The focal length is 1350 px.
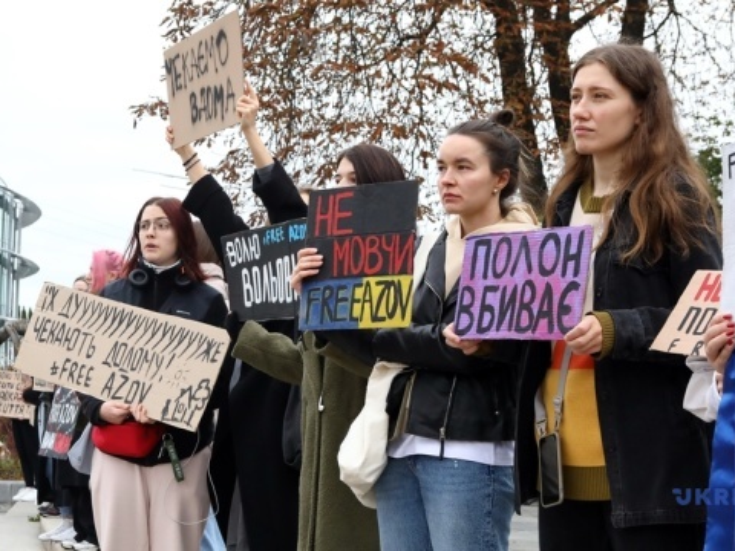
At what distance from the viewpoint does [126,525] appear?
5648 millimetres

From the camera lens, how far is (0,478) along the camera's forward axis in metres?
17.2

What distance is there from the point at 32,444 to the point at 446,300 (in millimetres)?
9513

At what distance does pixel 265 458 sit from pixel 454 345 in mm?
1732

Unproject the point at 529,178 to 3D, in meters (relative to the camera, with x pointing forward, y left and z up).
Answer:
(4.53, -0.54, 0.33)

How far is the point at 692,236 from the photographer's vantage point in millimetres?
3473

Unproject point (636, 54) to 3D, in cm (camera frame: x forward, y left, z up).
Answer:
(373, -75, 62)

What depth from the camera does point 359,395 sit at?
476 cm

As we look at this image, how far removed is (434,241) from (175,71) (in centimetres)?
222

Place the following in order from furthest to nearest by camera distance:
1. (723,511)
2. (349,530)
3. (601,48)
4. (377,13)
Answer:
(377,13), (349,530), (601,48), (723,511)

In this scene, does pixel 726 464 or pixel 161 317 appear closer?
pixel 726 464

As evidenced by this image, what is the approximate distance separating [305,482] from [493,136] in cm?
141

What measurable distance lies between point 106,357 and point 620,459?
3245mm

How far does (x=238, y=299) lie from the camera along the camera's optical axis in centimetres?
556

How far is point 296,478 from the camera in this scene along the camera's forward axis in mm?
5406

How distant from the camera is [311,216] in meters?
4.47

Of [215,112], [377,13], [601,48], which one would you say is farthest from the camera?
[377,13]

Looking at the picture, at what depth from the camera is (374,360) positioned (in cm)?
440

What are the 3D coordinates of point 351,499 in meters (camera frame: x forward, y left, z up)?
(4.67, 0.06, -0.78)

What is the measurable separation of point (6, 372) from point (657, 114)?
9.30m

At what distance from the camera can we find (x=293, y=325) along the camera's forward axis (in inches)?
218

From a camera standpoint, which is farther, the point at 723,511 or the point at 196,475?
the point at 196,475

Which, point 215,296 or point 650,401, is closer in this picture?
point 650,401
